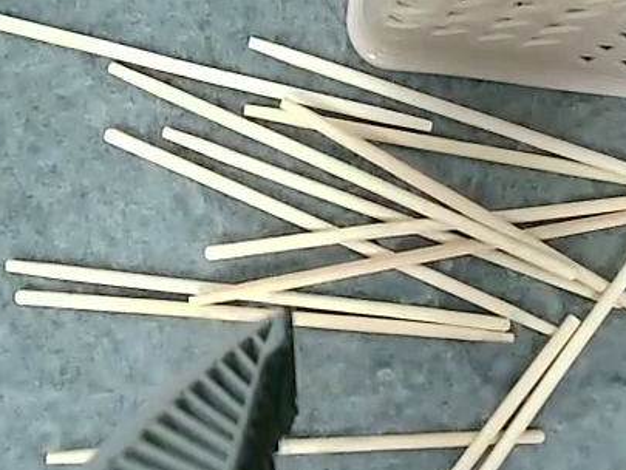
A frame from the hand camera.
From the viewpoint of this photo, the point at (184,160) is 25 cm away.
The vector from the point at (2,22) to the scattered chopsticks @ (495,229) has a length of 18 cm.
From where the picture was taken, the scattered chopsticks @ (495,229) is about 25 cm away.
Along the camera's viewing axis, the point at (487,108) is 25 cm out.
